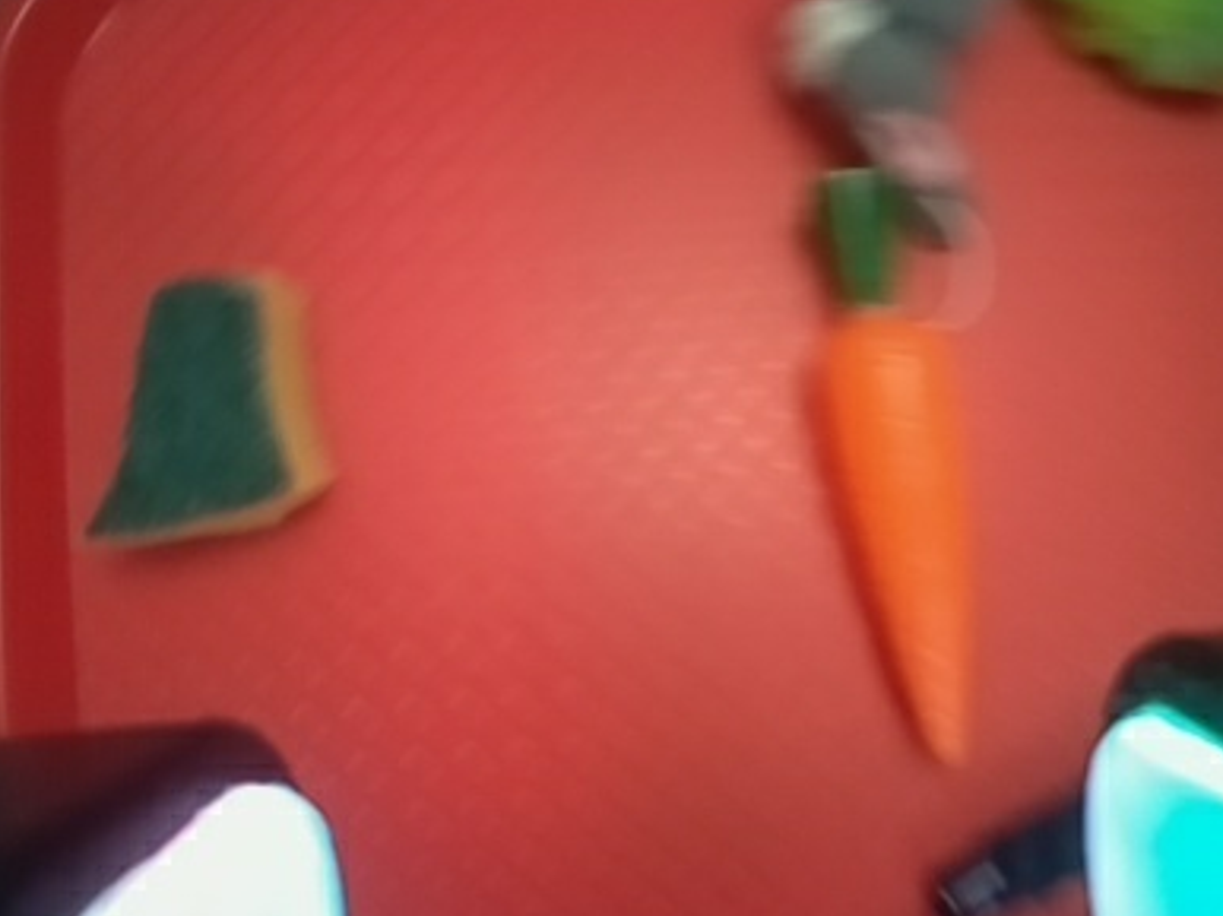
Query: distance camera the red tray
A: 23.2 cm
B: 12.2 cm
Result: A
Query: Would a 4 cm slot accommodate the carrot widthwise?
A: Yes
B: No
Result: A
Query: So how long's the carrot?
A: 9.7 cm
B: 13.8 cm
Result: A
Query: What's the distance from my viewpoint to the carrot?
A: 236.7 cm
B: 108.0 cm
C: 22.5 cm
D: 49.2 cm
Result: C
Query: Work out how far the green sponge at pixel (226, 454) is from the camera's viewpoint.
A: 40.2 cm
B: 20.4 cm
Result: B
